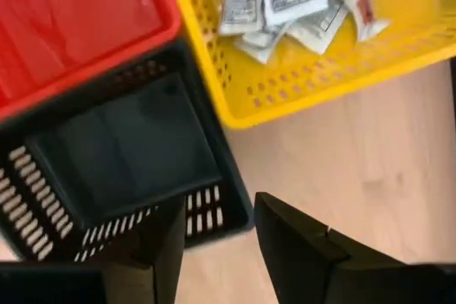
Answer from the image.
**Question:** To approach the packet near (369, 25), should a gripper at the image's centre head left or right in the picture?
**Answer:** right

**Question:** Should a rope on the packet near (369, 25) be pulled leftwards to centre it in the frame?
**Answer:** yes

